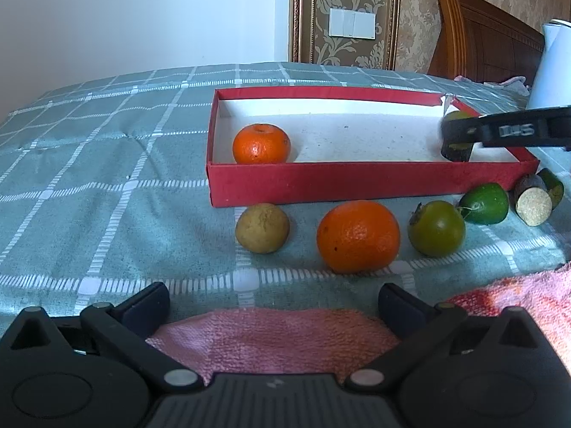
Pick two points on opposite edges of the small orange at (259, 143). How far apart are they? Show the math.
Actual size ≈ 4.4 cm
Edge pixels: (232, 144), (290, 143)
Size in the image = √((290 − 232)² + (144 − 143)²) = 58 px
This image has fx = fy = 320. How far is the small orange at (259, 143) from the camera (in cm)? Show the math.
Depth = focal length × actual size / size in the image = 320 × 4.4 / 58 = 24.3 cm
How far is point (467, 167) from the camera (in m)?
0.216
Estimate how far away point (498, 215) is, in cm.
19.3
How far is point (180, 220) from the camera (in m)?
0.204
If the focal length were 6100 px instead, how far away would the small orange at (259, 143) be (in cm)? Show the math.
Depth = focal length × actual size / size in the image = 6100 × 4.4 / 58 = 462.8 cm
